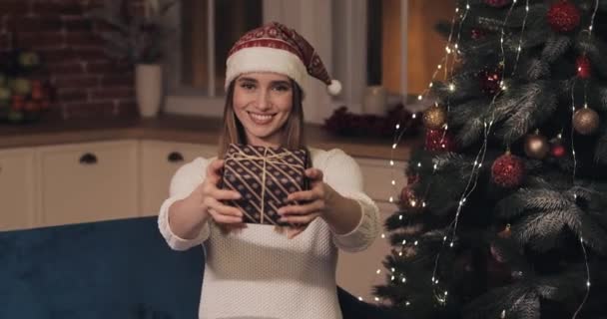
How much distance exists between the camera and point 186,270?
272 cm

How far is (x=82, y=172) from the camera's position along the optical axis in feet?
14.6

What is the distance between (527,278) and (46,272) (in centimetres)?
111

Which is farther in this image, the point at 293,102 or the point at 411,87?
the point at 411,87

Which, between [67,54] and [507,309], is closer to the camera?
[507,309]

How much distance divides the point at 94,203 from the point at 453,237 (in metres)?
1.91

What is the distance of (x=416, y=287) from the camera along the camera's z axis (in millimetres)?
3082

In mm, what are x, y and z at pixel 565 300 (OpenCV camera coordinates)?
(609, 328, 2811)

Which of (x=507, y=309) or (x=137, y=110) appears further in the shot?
(x=137, y=110)

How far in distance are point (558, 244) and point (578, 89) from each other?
0.36 m

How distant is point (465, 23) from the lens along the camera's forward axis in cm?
300

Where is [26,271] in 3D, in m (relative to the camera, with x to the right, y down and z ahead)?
(-0.59, 0.24, 2.57)

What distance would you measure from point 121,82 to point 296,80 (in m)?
3.08

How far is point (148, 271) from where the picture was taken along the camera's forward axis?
2.70 metres

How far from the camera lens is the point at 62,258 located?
2.62 meters

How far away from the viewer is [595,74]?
282 cm

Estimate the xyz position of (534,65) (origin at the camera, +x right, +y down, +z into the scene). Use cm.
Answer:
(54, -22, 282)

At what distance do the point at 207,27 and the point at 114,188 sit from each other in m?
0.92

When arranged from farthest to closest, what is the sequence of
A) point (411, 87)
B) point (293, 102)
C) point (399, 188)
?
point (411, 87) > point (399, 188) > point (293, 102)

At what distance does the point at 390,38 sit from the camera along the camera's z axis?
179 inches

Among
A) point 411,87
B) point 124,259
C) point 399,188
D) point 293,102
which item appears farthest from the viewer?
point 411,87

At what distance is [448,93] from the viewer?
298 centimetres

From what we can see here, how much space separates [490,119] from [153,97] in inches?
95.0
